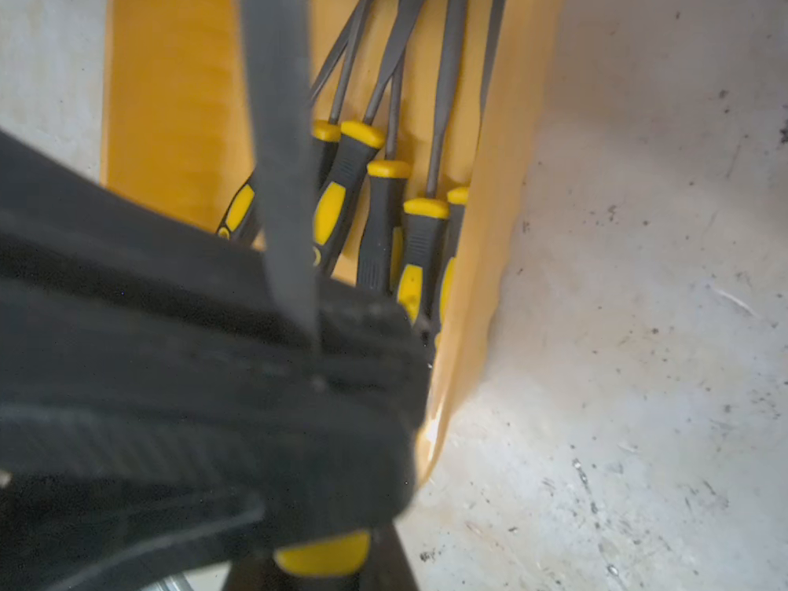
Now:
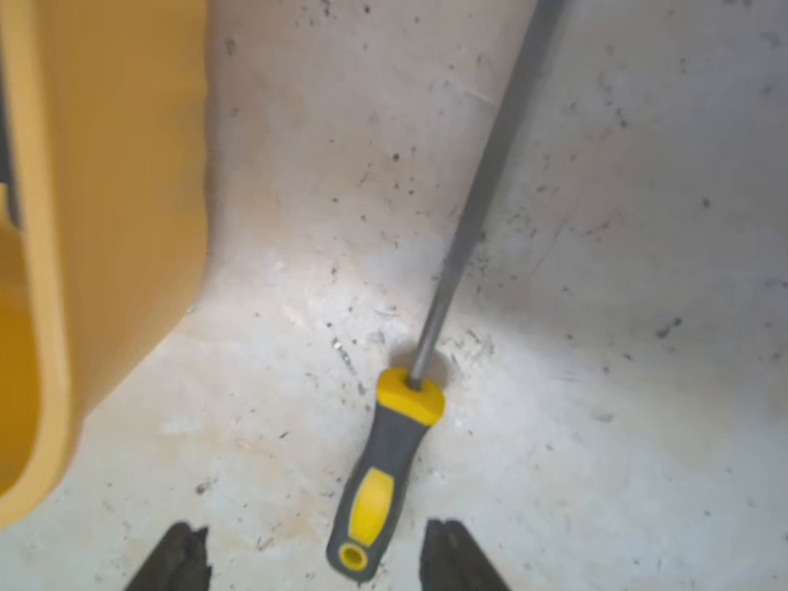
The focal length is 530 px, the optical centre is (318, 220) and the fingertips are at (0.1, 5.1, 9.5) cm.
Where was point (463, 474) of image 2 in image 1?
out of view
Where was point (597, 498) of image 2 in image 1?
out of view
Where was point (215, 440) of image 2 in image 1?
[447, 517]
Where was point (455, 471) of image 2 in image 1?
out of view
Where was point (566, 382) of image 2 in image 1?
out of view
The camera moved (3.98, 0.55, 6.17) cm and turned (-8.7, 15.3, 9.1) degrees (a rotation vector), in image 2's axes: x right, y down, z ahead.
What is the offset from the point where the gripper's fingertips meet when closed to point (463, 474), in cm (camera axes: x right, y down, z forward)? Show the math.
In image 1: out of view, so can't triangulate
Depth ≈ 14.1 cm
Right of the camera ≈ 3.8 cm
Down from the camera ≈ 6.3 cm
Offset = (right, down, depth) - fingertips = (3.8, 6.3, 14.1) - (0.1, 5.1, 9.5) = (3.7, 1.2, 4.6) cm
Would closing now pinch that exact spot? no
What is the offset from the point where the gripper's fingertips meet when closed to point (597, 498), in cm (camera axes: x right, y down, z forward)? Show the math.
In image 1: out of view, so can't triangulate
Depth ≈ 12.9 cm
Right of the camera ≈ 6.8 cm
Down from the camera ≈ 6.3 cm
Offset = (right, down, depth) - fingertips = (6.8, 6.3, 12.9) - (0.1, 5.1, 9.5) = (6.7, 1.2, 3.4) cm
Would closing now pinch that exact spot? no
